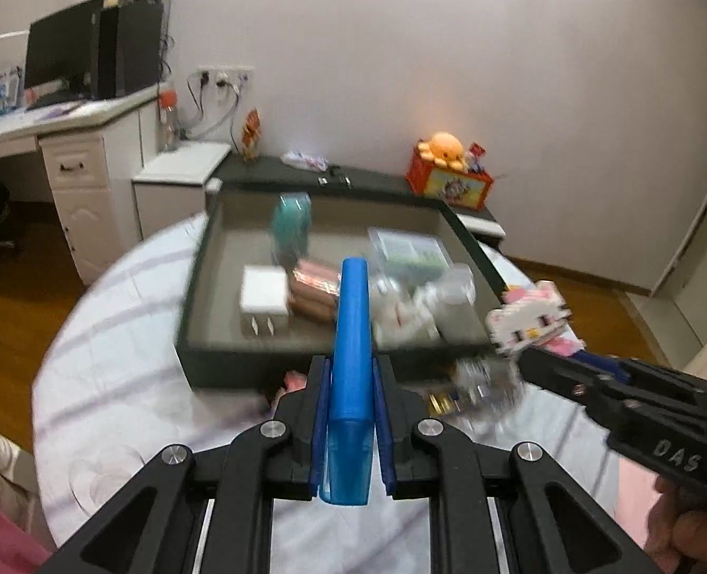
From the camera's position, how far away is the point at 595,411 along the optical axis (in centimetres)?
10.3

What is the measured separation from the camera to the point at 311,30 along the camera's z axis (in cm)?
98.1

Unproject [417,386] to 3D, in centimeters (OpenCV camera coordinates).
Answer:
(5.2, 8.1, 25.3)

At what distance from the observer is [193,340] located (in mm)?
216

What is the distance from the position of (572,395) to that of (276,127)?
55.67 inches

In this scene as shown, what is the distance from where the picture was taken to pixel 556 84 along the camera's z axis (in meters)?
1.125

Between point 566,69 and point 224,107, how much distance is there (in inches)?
63.74

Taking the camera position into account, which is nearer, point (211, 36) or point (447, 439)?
point (447, 439)

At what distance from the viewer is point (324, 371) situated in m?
0.110

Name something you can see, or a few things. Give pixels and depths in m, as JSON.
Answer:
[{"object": "copper cylinder", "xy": [312, 292], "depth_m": 0.258}, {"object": "orange plush", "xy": [442, 144], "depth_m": 1.159}, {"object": "dark green box", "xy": [212, 351], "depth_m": 0.181}, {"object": "flat blue case", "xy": [351, 355], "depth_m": 0.120}, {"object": "white charger", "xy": [264, 299], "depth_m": 0.260}]

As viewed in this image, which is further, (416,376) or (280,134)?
(280,134)

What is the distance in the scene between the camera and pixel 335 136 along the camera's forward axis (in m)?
1.303

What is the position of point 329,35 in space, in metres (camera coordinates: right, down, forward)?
(-0.089, -0.992, 1.002)

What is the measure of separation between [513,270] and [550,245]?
1715 millimetres

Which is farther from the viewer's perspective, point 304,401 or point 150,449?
point 150,449

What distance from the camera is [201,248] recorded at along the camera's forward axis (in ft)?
0.828

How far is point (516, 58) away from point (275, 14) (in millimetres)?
1048

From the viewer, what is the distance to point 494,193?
1.533 metres
